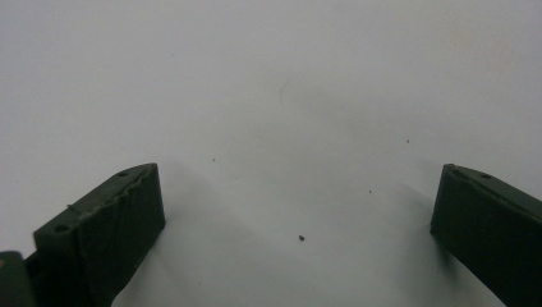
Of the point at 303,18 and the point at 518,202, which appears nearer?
the point at 518,202

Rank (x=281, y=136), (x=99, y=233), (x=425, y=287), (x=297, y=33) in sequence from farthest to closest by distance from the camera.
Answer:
(x=297, y=33) → (x=281, y=136) → (x=425, y=287) → (x=99, y=233)

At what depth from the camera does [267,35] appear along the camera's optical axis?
0.137m

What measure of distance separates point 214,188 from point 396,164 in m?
0.071

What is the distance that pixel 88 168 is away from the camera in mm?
106

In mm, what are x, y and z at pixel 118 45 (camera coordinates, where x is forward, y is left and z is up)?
(133, 73, 52)

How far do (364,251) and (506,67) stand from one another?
112mm

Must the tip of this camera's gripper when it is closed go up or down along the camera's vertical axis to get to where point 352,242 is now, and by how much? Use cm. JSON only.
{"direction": "down", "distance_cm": 2.4}

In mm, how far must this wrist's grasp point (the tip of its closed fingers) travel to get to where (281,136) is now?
14

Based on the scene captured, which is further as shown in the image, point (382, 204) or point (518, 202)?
point (382, 204)

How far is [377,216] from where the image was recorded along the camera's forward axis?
3.94 inches

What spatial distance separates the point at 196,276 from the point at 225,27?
0.114 m

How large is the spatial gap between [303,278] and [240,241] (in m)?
0.024

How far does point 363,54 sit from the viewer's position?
131 millimetres

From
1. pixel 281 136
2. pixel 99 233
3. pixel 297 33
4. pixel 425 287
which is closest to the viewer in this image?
pixel 99 233

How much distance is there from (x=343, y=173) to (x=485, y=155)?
5.8cm

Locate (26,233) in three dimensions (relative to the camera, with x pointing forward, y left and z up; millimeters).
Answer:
(97, 86, -28)

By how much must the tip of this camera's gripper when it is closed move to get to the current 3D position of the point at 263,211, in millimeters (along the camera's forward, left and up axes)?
(-12, 11, -15)

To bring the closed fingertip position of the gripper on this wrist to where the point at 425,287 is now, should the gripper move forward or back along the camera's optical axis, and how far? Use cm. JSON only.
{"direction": "back", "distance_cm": 2.2}

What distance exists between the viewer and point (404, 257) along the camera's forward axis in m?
0.094

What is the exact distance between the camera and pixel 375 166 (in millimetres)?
108

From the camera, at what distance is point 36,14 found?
0.142m

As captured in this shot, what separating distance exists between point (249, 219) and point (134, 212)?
1.59 inches

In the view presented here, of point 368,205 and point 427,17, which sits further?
point 427,17

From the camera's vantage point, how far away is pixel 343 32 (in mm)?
138

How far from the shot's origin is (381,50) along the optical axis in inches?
5.23

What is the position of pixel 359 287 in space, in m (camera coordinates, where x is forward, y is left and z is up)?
(0.090, -0.029, -0.044)
